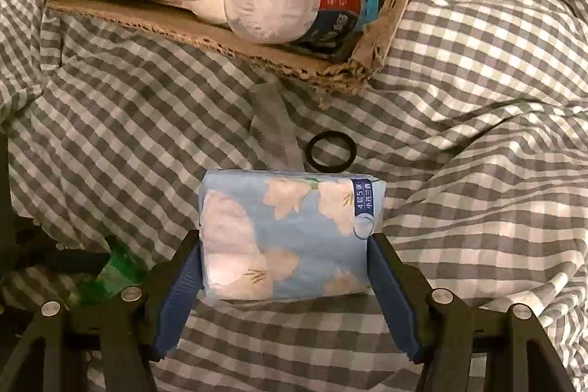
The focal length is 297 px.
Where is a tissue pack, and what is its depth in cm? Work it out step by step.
Location: (288, 235)
Opposite edges: (199, 234), (367, 239)
Apparent span = √((367 − 199)² + (239 − 234)²) = 168 px
Physical span ≈ 6.5 cm
Distance from the camera = focal length × physical span / apparent span = 297 × 6.5 / 168 = 11.5 cm
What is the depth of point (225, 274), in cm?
10.4
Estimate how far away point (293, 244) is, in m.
0.108
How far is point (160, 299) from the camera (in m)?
0.073
